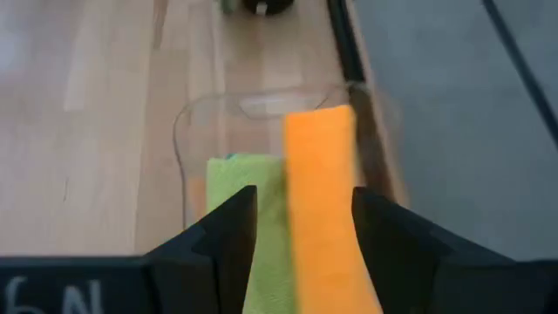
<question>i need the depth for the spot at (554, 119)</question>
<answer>46.7in from the camera.</answer>
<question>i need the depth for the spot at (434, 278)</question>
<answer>2.4in from the camera.</answer>
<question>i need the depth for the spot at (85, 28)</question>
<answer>15.0in from the camera.</answer>
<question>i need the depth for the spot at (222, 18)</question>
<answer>15.7in from the camera.</answer>
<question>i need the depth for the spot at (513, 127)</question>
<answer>45.6in from the camera.</answer>
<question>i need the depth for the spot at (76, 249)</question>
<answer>10.9in from the camera.</answer>
